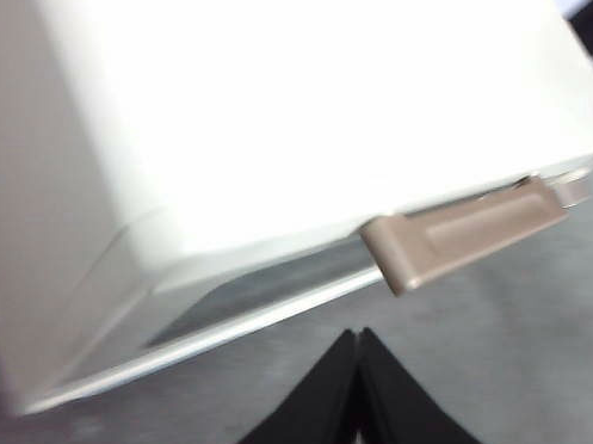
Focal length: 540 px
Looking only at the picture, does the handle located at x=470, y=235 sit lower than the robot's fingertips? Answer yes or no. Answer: No.
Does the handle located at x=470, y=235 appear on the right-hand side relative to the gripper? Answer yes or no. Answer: Yes.
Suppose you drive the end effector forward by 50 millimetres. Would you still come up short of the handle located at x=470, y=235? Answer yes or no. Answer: Yes.
